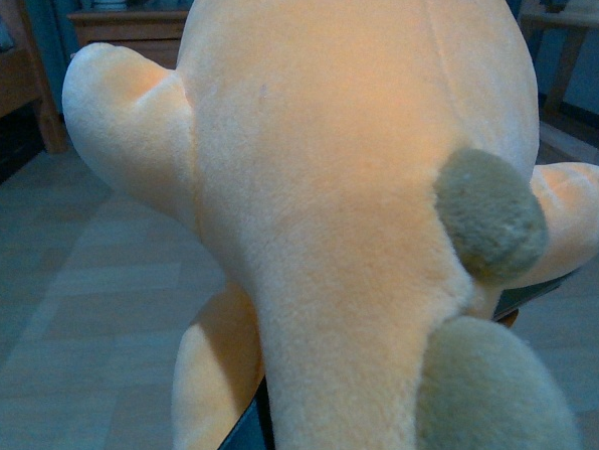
Query: How far is pixel (417, 59) to the plush toy near (342, 150) in meters?
Result: About 0.029 m
Query: depth from camera for the plush toy near (342, 150)
[meters]
Result: About 0.068 m
Query: Tell me the distance between pixel (346, 222) and pixel (365, 274). [meters]
Result: About 0.009 m
Query: How long would a straight line from pixel (317, 306) to pixel (290, 120) be in meters?
Result: About 0.034 m
Query: How far is it from pixel (63, 316) over to pixel (392, 175) in meters?
Result: About 0.942 m
Query: Check the photo: how much farther is pixel (63, 316) than pixel (290, 120) in meters?
Result: About 0.755 m
Query: What is the depth value of pixel (346, 222) in meters?
Result: About 0.063 m
